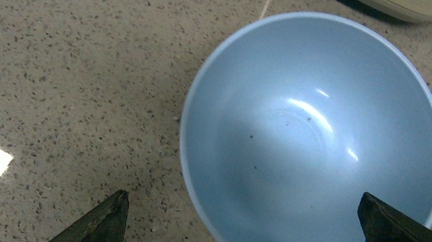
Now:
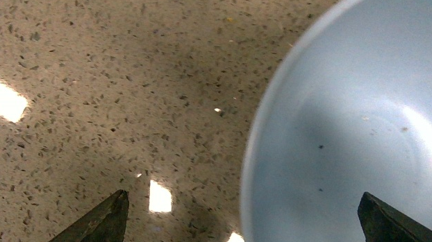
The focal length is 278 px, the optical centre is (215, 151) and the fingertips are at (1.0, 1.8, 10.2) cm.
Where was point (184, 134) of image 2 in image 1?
[152, 136]
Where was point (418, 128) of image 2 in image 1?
[318, 117]
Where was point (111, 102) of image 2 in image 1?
[98, 119]
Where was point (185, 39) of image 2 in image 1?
[148, 72]
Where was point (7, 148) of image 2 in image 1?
[23, 157]
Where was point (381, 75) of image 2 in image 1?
[284, 83]
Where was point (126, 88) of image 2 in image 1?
[109, 108]
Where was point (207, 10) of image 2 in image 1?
[162, 52]
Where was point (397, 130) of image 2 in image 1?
[304, 120]
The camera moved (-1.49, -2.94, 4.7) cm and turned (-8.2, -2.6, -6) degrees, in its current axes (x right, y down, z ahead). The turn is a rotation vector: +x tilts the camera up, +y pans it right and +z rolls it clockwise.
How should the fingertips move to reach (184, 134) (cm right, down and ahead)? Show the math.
Match in image 1: (152, 136)
Lens distortion: small
Corrected for the turn = (152, 136) rotated by (8.2, 2.6, 6) degrees = (168, 90)
Shift in y = 90 - 134 = -44 px
Pixels from centre = 90 - 151 = -61 px
Depth = (focal length * move down - pixels from centre * move ahead) / shift = (278 * (-2.94) - (-61) * 4.7) / (-44) = (-817.32 - (-286.7)) / (-44) = -530.62 / (-44) = 12.1 cm
Right of the camera = (x - centre x) * depth / focal length = (184 - 215) * 12.1 / 278 = -1.3 cm
Down from the camera = (y - centre y) * depth / focal length = (134 - 151) * 12.1 / 278 = -0.7 cm
From the fingertips = (right, down, depth) - fingertips = (-1.3, -0.7, 12.1) - (1.0, 1.8, 10.2) = (-2.3, -2.5, 1.9) cm
Between the fingers? no
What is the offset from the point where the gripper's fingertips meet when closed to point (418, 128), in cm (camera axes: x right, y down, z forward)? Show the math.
Match in image 1: (318, 117)
Lens distortion: small
Corrected for the turn = (318, 117) rotated by (8.2, 2.6, 6) degrees = (341, 87)
Shift in x = 341 - 418 = -77 px
Pixels from centre = 341 - 215 = 126 px
Depth = (focal length * move right - pixels from centre * move ahead) / shift = (278 * (-1.49) - 126 * 4.7) / (-77) = (-414.22 - 592.2) / (-77) = -1006.42 / (-77) = 13.1 cm
Right of the camera = (x - centre x) * depth / focal length = (418 - 215) * 13.1 / 278 = 9.6 cm
Down from the camera = (y - centre y) * depth / focal length = (128 - 151) * 13.1 / 278 = -1.1 cm
From the fingertips = (right, down, depth) - fingertips = (9.6, -1.1, 13.1) - (1.0, 1.8, 10.2) = (8.6, -2.9, 2.9) cm
Between the fingers? no
